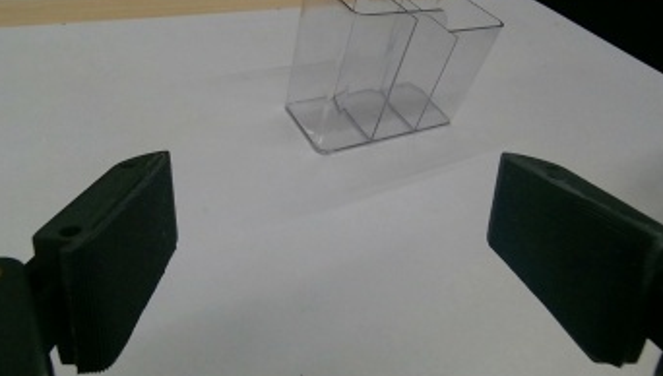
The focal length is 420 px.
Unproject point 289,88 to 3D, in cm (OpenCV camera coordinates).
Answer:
(-3.0, -7.2, 30.0)

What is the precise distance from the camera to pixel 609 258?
0.260 ft

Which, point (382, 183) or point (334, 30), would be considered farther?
point (382, 183)

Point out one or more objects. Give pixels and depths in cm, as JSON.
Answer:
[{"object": "organiser", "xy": [390, 57], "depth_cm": 25.2}]

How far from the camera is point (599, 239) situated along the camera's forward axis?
0.266 ft

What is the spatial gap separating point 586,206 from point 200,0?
0.462 metres

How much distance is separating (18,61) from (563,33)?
1.909 feet

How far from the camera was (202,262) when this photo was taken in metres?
0.214

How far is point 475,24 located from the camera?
11.65 inches

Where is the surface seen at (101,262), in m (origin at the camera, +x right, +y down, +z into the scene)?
(-0.037, 0.012, 0.066)

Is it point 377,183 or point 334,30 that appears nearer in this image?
point 334,30

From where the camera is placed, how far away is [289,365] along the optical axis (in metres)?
0.190

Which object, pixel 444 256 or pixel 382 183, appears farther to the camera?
pixel 382 183

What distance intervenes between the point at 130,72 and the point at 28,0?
0.182m

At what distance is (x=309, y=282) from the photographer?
0.220 metres

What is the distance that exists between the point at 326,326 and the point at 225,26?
0.966ft

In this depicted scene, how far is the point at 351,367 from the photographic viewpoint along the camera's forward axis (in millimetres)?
195

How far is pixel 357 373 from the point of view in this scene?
19.4 cm
